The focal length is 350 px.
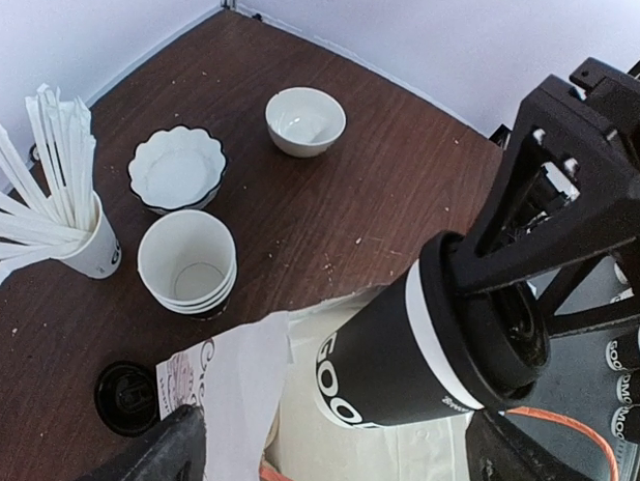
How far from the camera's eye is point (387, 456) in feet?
1.20

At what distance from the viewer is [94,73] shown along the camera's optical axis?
0.50m

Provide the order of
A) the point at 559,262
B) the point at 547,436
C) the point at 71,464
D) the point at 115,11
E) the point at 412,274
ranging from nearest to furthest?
the point at 559,262 < the point at 412,274 < the point at 71,464 < the point at 547,436 < the point at 115,11

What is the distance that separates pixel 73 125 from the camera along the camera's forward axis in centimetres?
23.6

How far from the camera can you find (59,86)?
1.436 feet

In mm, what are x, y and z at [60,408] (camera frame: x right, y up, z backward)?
(-325, -205, -316)

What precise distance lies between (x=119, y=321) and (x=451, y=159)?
0.59 metres

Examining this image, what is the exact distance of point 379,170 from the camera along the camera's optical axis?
0.55m

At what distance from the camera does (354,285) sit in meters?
0.46

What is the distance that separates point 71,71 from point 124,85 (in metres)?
0.11

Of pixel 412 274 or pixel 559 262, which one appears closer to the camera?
pixel 559 262

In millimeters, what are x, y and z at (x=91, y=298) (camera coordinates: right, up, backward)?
(-297, -72, -383)

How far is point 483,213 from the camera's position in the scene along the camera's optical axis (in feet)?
0.41

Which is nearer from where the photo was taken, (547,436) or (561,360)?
(547,436)

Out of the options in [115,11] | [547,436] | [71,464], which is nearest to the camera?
[71,464]

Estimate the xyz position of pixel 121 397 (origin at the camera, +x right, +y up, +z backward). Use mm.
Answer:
(-236, -183, -339)

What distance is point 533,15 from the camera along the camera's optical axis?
44.8 cm

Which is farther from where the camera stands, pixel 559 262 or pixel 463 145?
pixel 463 145

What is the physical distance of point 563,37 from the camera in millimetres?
447

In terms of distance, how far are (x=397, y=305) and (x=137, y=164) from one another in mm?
429

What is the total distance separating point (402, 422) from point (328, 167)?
0.43 meters

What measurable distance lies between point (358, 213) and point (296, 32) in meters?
0.50

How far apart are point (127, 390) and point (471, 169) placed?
2.112 ft
